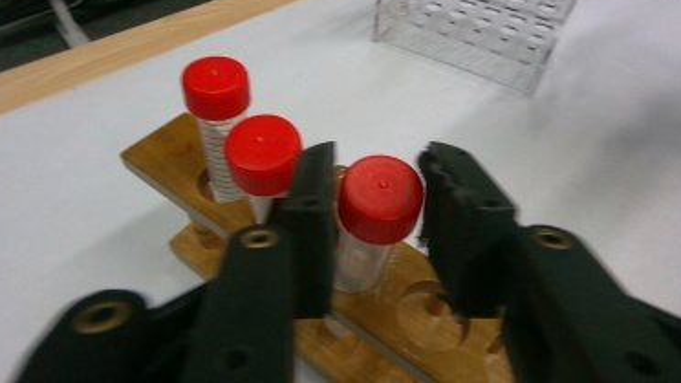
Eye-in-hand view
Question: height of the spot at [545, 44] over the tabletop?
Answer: approximately 4.8 cm

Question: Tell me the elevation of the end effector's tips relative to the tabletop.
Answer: approximately 11.8 cm

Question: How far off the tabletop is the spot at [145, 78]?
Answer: approximately 0.0 cm

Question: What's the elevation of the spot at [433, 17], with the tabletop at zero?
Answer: approximately 4.0 cm

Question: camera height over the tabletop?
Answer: approximately 20.7 cm

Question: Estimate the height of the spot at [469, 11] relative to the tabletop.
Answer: approximately 5.5 cm

